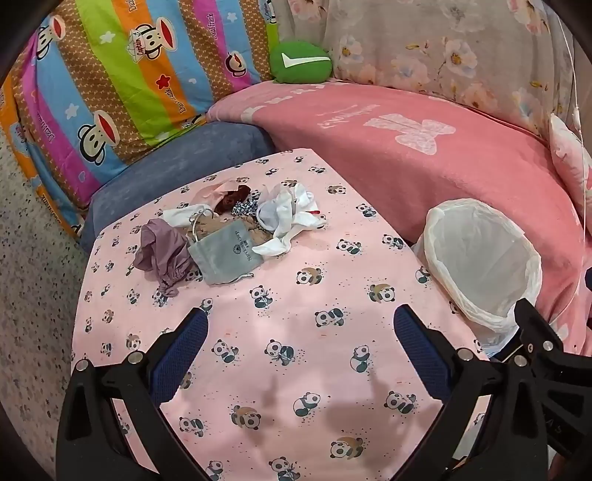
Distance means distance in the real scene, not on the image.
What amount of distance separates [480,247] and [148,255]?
613mm

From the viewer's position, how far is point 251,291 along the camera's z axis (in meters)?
0.30

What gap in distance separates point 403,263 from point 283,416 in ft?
0.82

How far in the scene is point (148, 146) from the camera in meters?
0.76

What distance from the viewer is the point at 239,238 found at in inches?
12.53

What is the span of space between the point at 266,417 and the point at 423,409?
0.560 ft

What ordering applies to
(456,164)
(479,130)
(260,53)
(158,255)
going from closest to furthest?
1. (158,255)
2. (456,164)
3. (479,130)
4. (260,53)

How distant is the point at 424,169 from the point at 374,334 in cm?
35.1

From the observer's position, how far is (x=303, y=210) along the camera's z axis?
32.9cm

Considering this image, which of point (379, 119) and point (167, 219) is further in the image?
point (379, 119)

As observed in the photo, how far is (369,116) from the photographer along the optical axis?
57.5 cm

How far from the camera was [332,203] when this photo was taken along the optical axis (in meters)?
0.40

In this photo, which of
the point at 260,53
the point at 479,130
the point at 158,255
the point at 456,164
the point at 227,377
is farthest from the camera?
the point at 260,53

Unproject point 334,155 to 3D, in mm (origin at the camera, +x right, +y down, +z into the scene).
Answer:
(88, -228, 566)

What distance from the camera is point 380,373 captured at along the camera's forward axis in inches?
8.24

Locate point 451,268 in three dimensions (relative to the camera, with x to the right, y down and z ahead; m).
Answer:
(0.348, 0.059, 0.444)

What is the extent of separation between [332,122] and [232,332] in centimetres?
55.5

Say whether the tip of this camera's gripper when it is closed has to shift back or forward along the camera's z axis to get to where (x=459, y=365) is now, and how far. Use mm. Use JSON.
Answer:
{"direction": "back", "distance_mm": 72}

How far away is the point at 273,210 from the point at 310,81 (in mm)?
1078

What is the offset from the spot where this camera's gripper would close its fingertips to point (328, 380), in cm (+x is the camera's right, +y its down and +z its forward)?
(3.0, 11.4, 8.3)

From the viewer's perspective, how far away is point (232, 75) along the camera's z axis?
85.8 centimetres

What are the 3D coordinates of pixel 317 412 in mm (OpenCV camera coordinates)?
(17, 178, 190)

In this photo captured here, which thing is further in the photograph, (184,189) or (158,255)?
(184,189)

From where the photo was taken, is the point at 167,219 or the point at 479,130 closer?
the point at 167,219

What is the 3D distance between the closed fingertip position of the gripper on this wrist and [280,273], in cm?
18.6

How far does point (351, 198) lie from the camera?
1.320 ft

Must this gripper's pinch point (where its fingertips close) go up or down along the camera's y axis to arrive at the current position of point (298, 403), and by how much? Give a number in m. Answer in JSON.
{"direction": "down", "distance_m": 0.137}
